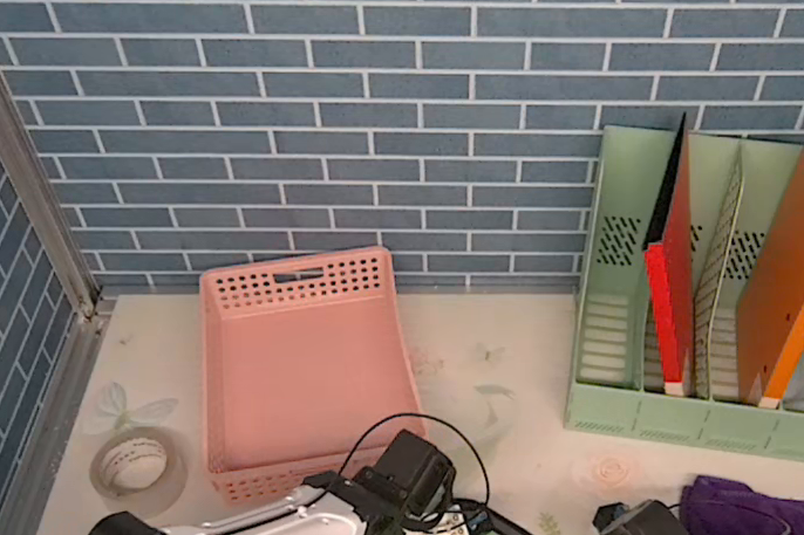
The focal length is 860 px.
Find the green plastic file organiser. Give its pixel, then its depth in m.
(730, 278), 1.179 m
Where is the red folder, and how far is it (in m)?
(670, 230), 0.874 m
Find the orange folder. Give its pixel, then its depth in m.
(791, 287), 0.864 m
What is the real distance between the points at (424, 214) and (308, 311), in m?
0.210
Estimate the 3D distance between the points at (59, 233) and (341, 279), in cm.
38.0
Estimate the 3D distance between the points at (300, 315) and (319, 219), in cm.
13.5
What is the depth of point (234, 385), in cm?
112.1
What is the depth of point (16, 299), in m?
1.108
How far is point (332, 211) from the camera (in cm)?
116.7
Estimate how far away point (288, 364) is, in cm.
114.4
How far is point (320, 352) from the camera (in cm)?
114.1
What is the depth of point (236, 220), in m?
1.177
